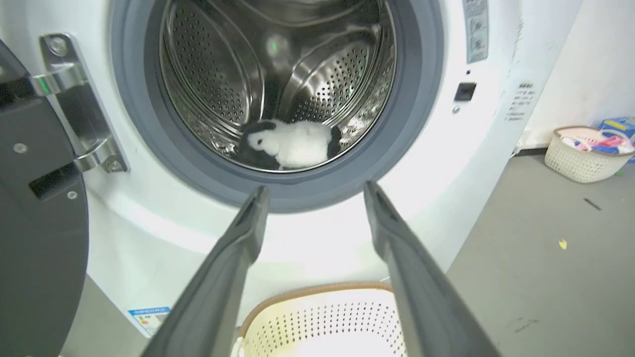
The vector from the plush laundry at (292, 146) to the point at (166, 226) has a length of 25.0 cm.
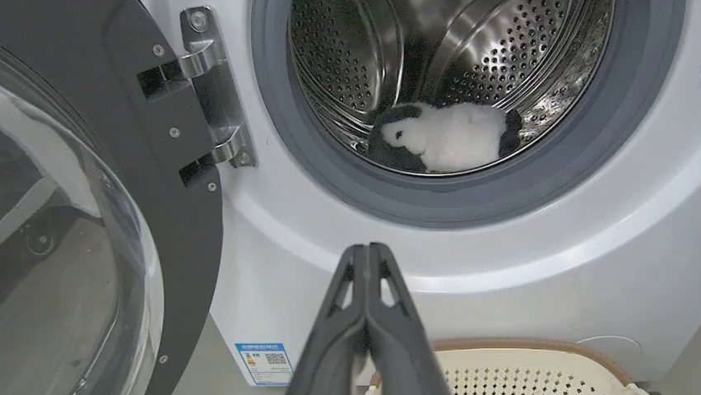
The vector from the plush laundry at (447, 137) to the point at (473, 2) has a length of 24.5 cm.
